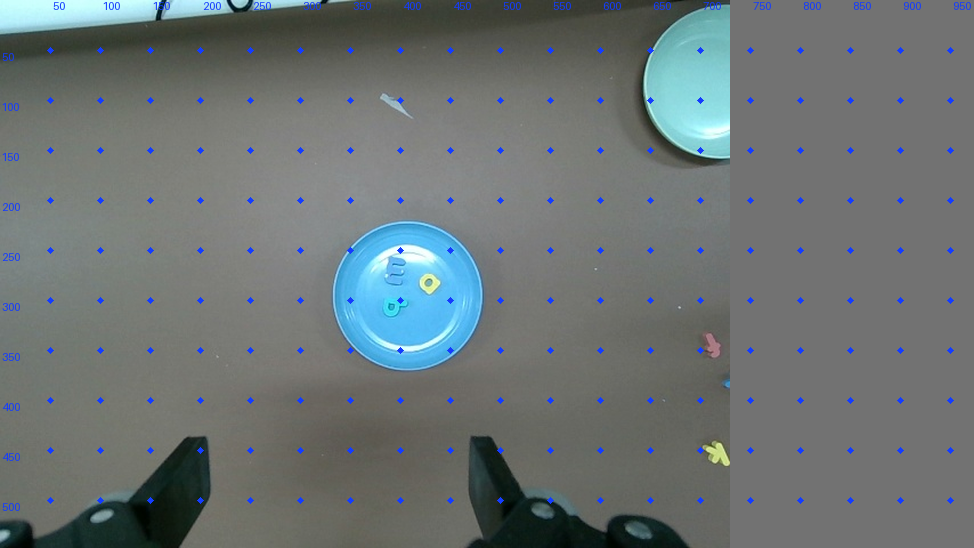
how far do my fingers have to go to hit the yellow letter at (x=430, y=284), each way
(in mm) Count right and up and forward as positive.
[93, 16, 440]
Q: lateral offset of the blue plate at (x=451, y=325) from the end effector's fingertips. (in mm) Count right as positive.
121
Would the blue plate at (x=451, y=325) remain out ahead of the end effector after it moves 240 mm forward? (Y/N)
Y.
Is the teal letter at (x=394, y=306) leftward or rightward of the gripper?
right
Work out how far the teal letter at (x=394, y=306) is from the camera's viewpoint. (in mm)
603
